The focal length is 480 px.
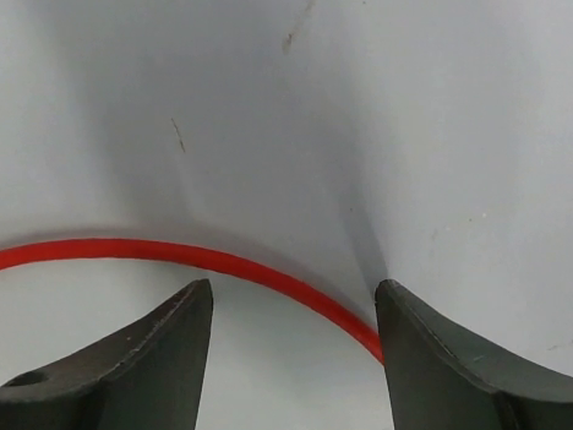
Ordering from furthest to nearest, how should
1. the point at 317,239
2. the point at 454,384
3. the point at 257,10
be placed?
the point at 317,239 → the point at 257,10 → the point at 454,384

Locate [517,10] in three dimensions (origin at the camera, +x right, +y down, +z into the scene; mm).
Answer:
(60, -53, 124)

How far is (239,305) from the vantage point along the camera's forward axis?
15.6 cm

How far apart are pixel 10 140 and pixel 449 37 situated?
0.126m

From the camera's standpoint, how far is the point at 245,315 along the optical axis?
157 millimetres

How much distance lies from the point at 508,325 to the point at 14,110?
0.165m

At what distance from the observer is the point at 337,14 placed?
4.96 inches

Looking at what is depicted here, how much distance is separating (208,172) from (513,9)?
93mm

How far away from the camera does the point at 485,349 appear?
87 millimetres

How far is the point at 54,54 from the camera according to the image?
0.131 meters

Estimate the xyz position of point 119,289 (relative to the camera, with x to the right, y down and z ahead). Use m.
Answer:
(-0.054, 0.024, 0.155)

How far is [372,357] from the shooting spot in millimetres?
161

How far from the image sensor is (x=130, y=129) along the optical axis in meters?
0.137

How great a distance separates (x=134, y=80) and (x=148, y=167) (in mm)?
24

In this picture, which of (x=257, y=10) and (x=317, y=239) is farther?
(x=317, y=239)

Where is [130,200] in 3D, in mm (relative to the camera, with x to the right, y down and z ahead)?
(-47, -4, 145)

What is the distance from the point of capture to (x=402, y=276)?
0.151 metres

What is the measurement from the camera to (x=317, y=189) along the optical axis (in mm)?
142

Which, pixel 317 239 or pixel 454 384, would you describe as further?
pixel 317 239

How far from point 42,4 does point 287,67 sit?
6.6 cm

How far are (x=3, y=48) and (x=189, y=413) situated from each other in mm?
108

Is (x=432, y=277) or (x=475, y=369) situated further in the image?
(x=432, y=277)

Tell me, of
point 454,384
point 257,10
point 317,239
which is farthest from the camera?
point 317,239
